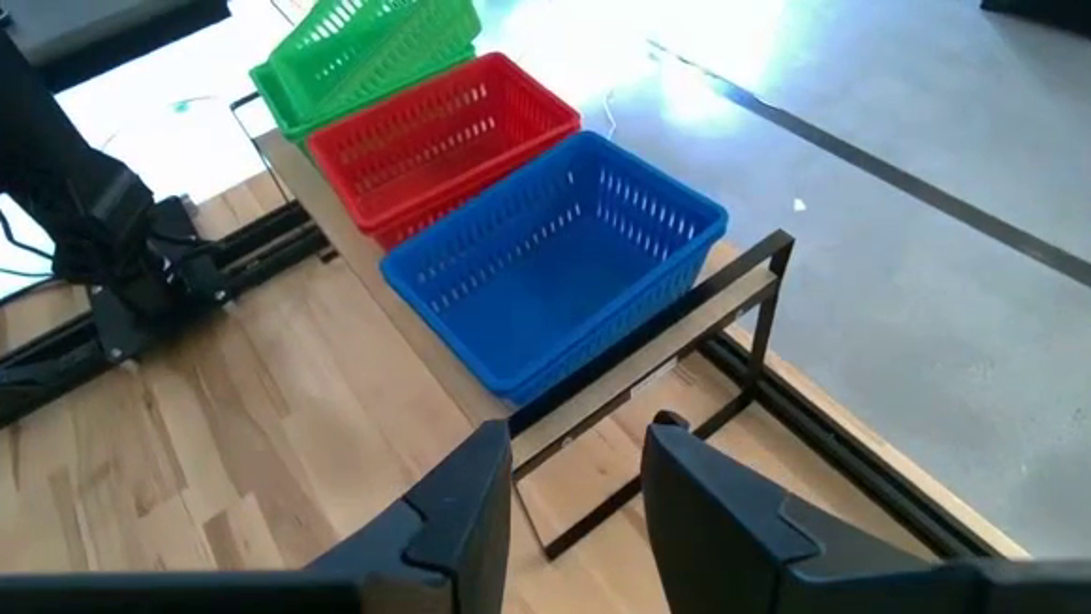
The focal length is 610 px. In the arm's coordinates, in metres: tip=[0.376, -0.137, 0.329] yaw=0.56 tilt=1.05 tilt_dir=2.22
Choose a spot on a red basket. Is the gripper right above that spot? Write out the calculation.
Red basket: pixel (425, 149)
Where the gripper would land: below the picture
Error right in the picture ≈ -0.124 m
Error up in the picture ≈ 0.382 m
Picture right, in the arm's axes = (cos(yaw), sin(yaw)) = (cos(0.56), sin(0.56)) = (0.847, 0.531)
Picture up, in the arm's axes = (-sin(yaw), cos(yaw)) = (-0.531, 0.847)
Move = error right × picture right + error up × picture up = -0.124 × (0.847, 0.531) + 0.382 × (-0.531, 0.847) = (-0.308, 0.258) m
New position = tip + move = (0.376, -0.137) + (-0.308, 0.258) = (0.068, 0.121) m
Distance to move = √((-0.308)² + 0.258²) = 0.402 m
Lined up (within 0.02 m)? 0.402 ≥ 0.02, so no
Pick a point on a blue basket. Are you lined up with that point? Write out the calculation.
Blue basket: pixel (568, 254)
Where the gripper would land: below the picture
Error right in the picture ≈ -0.013 m
Error up in the picture ≈ 0.239 m
Picture right, in the arm's axes = (cos(yaw), sin(yaw)) = (cos(0.56), sin(0.56)) = (0.847, 0.531)
Picture up, in the arm's axes = (-sin(yaw), cos(yaw)) = (-0.531, 0.847)
Move = error right × picture right + error up × picture up = -0.013 × (0.847, 0.531) + 0.239 × (-0.531, 0.847) = (-0.138, 0.196) m
New position = tip + move = (0.376, -0.137) + (-0.138, 0.196) = (0.238, 0.059) m
Distance to move = √((-0.138)² + 0.196²) = 0.240 m
Lined up (within 0.02 m)? 0.240 ≥ 0.02, so no
